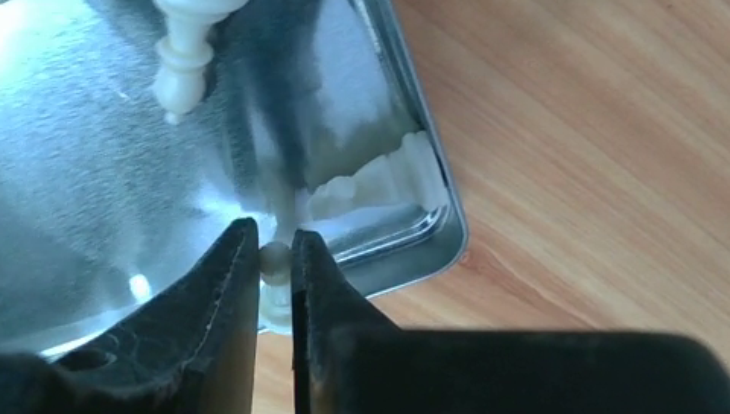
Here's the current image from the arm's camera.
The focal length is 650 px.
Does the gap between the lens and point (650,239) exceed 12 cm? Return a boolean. true
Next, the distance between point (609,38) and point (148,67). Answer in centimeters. 9.8 cm
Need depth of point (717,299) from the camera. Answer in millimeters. 204 mm
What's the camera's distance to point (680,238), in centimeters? 18.5 cm
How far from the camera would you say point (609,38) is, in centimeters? 14.2 cm
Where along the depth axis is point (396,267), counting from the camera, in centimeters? 17.2 cm
